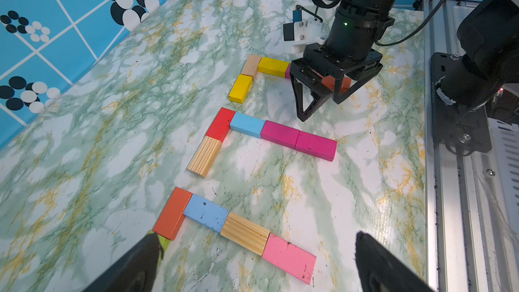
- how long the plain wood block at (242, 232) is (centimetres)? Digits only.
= 5.8
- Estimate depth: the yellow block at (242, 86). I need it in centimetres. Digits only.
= 40.1
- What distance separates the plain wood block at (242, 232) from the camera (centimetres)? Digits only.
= 26.6
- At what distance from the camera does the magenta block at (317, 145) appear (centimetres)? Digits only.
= 32.0
